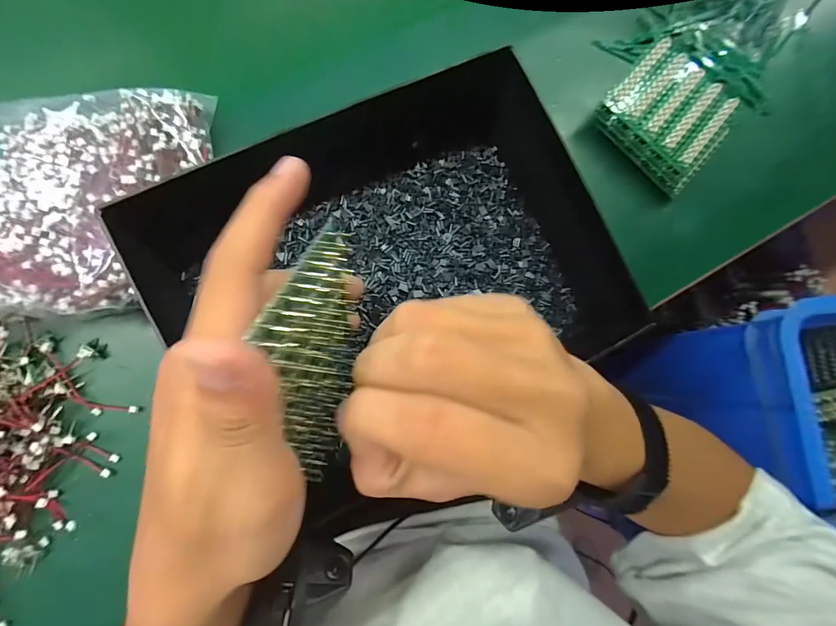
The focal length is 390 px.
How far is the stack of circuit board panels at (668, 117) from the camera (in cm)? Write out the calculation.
Edges: (614, 85), (704, 165)
Real size ≈ 9.8 cm
Apparent size = √((704 − 614)² + (165 − 85)²) = 120 px
Depth = focal length × real size / apparent size = 390 × 9.8 / 120 = 31.9 cm
